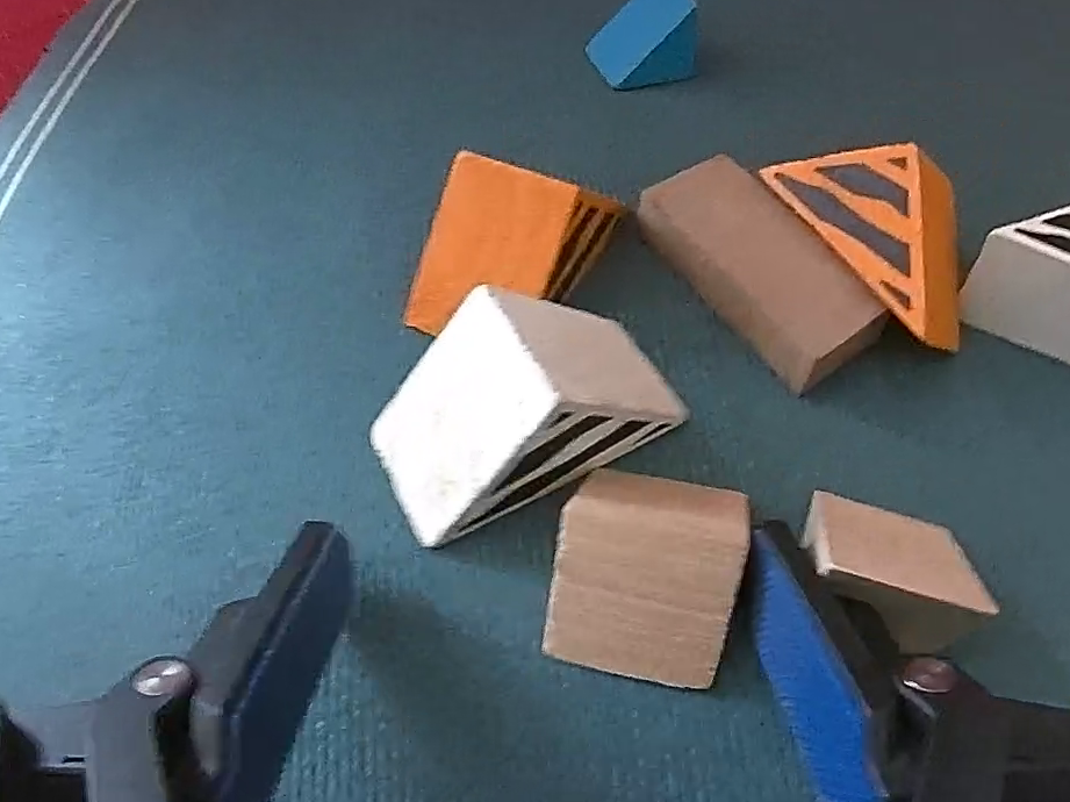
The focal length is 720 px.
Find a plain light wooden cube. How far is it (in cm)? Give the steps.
Location: (652, 552)
Edges: (555, 562), (736, 594)
Apparent size = √((736 - 555)² + (594 - 562)²) = 184 px
True size ≈ 2.9 cm
Depth = focal length · true size / apparent size = 720 · 2.9 / 184 = 11.3 cm
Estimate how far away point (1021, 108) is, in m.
0.213
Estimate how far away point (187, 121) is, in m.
0.227
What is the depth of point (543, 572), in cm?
12.5
